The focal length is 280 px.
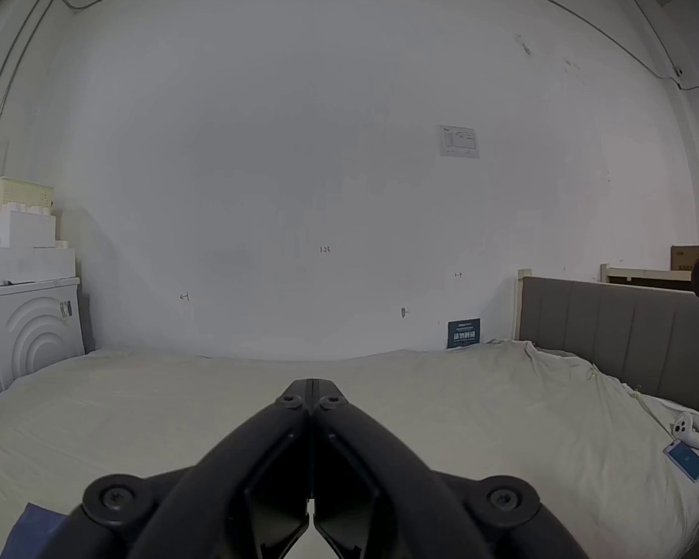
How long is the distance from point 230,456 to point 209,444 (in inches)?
24.89

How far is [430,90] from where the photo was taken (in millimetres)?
1185

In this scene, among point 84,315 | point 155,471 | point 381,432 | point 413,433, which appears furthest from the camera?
point 84,315

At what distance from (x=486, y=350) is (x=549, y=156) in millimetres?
1170

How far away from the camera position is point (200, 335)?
3.780ft

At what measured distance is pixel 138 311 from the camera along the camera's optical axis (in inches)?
43.68

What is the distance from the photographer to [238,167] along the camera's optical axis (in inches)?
43.86

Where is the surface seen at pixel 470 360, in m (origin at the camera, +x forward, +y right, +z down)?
(1.056, 0.490, 0.327)

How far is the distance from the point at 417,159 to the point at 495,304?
0.794 m

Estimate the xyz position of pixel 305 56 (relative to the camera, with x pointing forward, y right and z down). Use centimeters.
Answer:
(109.7, -18.1, -110.4)

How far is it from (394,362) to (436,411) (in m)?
0.396

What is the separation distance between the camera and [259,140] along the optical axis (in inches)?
43.84

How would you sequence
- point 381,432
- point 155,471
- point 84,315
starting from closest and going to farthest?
point 381,432 < point 155,471 < point 84,315

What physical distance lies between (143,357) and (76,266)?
743 mm

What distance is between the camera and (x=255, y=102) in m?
1.092

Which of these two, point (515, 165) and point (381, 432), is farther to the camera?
point (515, 165)

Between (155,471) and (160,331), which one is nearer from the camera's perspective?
(155,471)

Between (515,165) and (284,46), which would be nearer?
(284,46)

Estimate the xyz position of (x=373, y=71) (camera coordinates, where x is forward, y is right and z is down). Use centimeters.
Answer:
(114.4, 15.0, -101.7)

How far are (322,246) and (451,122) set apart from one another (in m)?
0.894

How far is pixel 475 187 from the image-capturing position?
125.0 cm

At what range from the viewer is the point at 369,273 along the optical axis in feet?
4.002

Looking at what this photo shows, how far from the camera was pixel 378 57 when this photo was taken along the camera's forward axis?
113.9 centimetres
